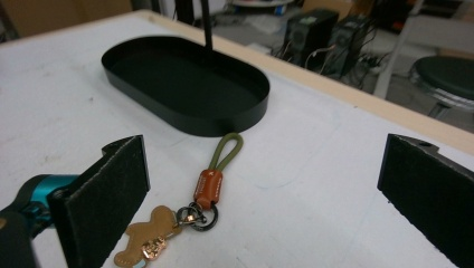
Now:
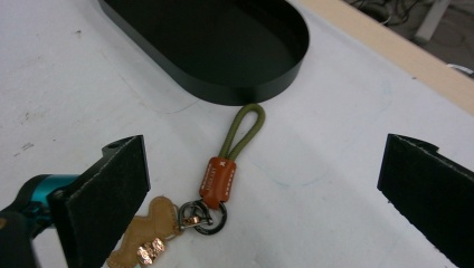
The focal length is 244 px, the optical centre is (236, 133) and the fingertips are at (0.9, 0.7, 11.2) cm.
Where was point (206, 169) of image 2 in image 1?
[198, 180]
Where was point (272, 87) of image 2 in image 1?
[246, 119]
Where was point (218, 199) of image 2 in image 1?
[209, 200]
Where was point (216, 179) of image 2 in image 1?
[207, 185]
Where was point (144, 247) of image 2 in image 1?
[148, 244]
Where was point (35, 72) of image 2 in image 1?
[54, 128]
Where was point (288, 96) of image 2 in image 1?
[260, 127]
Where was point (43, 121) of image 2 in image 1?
[59, 161]
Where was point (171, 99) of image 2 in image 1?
[167, 137]
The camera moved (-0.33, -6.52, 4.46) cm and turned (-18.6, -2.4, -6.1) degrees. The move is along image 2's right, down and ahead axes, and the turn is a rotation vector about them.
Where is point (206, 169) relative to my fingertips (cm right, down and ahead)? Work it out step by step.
In image 1: (198, 180)
Lens distortion: small
With the camera's turn undone = (198, 180) rotated by (18.6, 2.4, 6.1) degrees = (208, 96)
Shift in y = 96 - 169 = -73 px
Pixels from centre = 96 - 133 = -37 px
Depth = (focal length · move down - pixels from centre · move ahead) / shift = (244 · (-6.52) - (-37) · 4.46) / (-73) = (-1590.88 - (-165.02)) / (-73) = -1425.86 / (-73) = 19.5 cm
Right of the camera = (x - centre x) · depth / focal length = (206 - 236) · 19.5 / 244 = -2.4 cm
Down from the camera = (y - centre y) · depth / focal length = (169 - 133) · 19.5 / 244 = 2.9 cm
From the fingertips = (right, down, depth) - fingertips = (-2.4, 2.9, 19.5) - (0.9, 0.7, 11.2) = (-3.3, 2.2, 8.3) cm
Between the fingers? no
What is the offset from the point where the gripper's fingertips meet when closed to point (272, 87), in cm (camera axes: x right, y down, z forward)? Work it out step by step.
In image 1: (246, 119)
Lens distortion: small
With the camera's turn undone = (246, 119) rotated by (18.6, 2.4, 6.1) degrees = (263, 37)
Shift in y = 37 - 87 = -50 px
Pixels from centre = 37 - 133 = -96 px
Depth = (focal length · move down - pixels from centre · move ahead) / shift = (244 · (-6.52) - (-96) · 4.46) / (-50) = (-1590.88 - (-428.16)) / (-50) = -1162.72 / (-50) = 23.3 cm
Right of the camera = (x - centre x) · depth / focal length = (272 - 236) · 23.3 / 244 = 3.4 cm
Down from the camera = (y - centre y) · depth / focal length = (87 - 133) · 23.3 / 244 = -4.4 cm
From the fingertips = (right, down, depth) - fingertips = (3.4, -4.4, 23.3) - (0.9, 0.7, 11.2) = (2.5, -5.1, 12.1) cm
Between the fingers? no
